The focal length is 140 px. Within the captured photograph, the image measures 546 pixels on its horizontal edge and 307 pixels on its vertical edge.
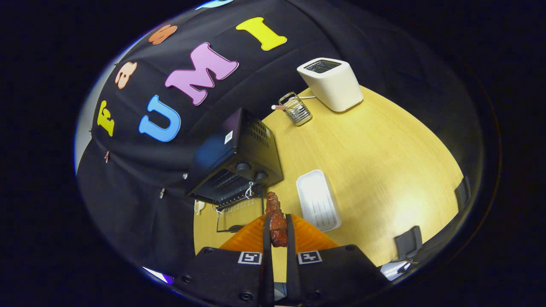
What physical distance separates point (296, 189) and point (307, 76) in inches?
15.35

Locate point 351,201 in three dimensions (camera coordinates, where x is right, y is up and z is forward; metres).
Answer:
(0.157, -0.104, 0.254)

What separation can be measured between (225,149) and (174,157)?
0.785m

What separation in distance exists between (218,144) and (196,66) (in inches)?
22.77

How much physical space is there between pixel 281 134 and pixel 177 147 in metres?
0.736

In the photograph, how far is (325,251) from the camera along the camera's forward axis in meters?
0.061

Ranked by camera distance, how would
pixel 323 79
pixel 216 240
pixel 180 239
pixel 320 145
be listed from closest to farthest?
pixel 323 79, pixel 320 145, pixel 216 240, pixel 180 239

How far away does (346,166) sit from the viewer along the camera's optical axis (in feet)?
1.005

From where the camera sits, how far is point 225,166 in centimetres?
30.6

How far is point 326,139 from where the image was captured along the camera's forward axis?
1.269ft

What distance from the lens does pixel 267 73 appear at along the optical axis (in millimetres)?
612

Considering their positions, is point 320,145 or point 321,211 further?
point 320,145

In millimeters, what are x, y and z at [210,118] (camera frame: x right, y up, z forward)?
(-396, 278, 732)

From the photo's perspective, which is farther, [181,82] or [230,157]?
[181,82]

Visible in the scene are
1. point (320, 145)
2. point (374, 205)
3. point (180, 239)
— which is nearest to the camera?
point (374, 205)

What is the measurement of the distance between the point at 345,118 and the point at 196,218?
3.338 ft

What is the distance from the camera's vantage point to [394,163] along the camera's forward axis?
0.223 meters

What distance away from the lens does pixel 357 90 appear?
30.5cm

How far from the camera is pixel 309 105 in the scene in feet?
1.739

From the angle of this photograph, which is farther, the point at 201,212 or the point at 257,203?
the point at 201,212

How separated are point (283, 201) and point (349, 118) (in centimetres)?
33.9

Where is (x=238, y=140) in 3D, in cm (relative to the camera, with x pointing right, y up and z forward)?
(-9.0, 5.1, 31.7)

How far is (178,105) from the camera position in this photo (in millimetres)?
608
